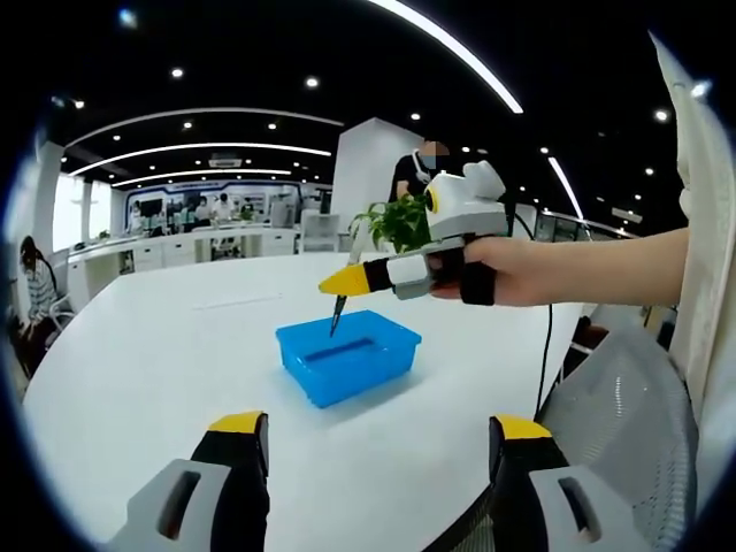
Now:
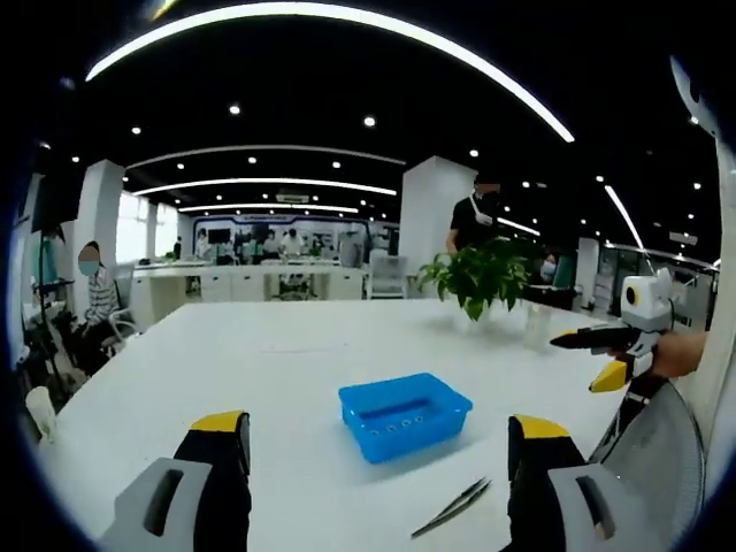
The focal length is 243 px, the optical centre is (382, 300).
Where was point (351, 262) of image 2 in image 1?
[282, 223]
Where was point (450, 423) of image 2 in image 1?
[398, 360]
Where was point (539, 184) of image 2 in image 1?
[480, 150]
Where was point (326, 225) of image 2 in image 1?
[257, 189]
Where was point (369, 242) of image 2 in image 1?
[301, 203]
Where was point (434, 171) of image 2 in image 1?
[372, 133]
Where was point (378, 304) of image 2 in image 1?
[312, 256]
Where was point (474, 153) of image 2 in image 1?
[415, 116]
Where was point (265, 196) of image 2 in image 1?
[197, 162]
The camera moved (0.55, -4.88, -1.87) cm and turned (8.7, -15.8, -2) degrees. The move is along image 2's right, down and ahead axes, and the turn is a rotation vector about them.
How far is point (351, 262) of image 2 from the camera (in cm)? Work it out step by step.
In image 1: (282, 223)
Lens distortion: too large to triangulate
Depth: about 360.9 cm
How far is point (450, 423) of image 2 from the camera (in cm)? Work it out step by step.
In image 1: (398, 360)
Lens distortion: too large to triangulate
Depth: about 29.9 cm
